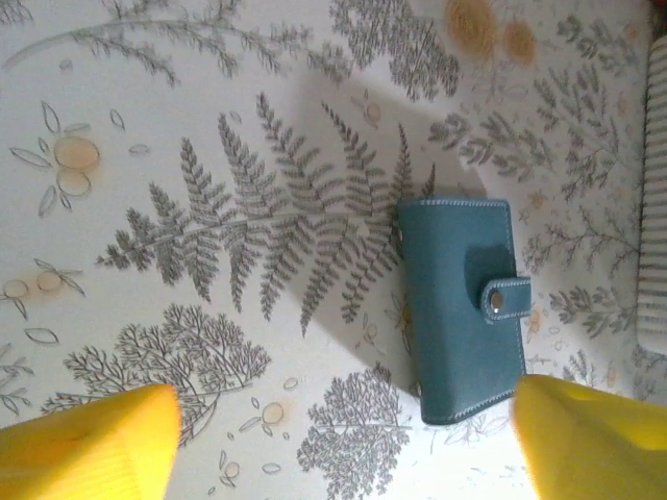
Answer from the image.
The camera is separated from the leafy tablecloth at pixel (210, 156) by 157mm.
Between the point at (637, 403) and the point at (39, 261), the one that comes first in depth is the point at (637, 403).
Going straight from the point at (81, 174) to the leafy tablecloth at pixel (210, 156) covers 44mm.
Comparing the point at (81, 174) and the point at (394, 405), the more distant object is the point at (394, 405).
